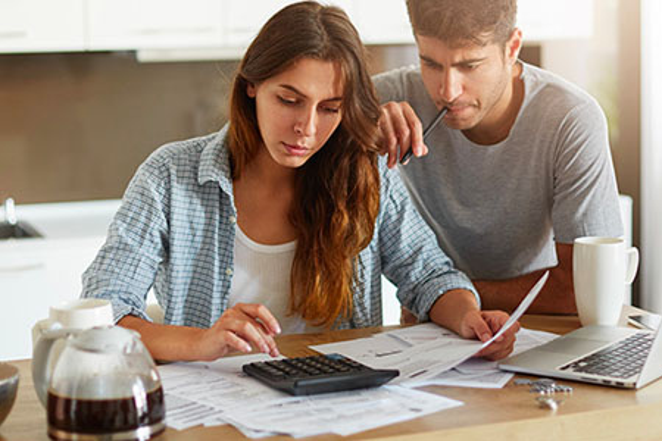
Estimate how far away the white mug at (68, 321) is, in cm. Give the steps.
Edges: (32, 330), (112, 306)
Actual size ≈ 10.7 cm
Size in the image = √((112 - 32)² + (330 - 306)²) = 84 px
Focal length ≈ 1040 px
Distance = focal length · actual size / size in the image = 1040 · 10.7 / 84 = 132.5 cm
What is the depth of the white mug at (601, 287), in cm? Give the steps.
Edges: (605, 237), (605, 326)
Actual size ≈ 15.5 cm
Size in the image = 326 - 237 = 89 px
Distance = focal length · actual size / size in the image = 1040 · 15.5 / 89 = 181.1 cm
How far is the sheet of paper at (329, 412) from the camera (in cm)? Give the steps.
Edges: (235, 427), (461, 401)
Actual size ≈ 29.5 cm
Size in the image = √((461 - 235)² + (427 - 401)²) = 227 px
Distance = focal length · actual size / size in the image = 1040 · 29.5 / 227 = 135.2 cm
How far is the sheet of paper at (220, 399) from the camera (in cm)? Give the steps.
Edges: (166, 409), (283, 395)
Actual size ≈ 16.4 cm
Size in the image = √((283 - 166)² + (409 - 395)²) = 118 px
Distance = focal length · actual size / size in the image = 1040 · 16.4 / 118 = 144.5 cm
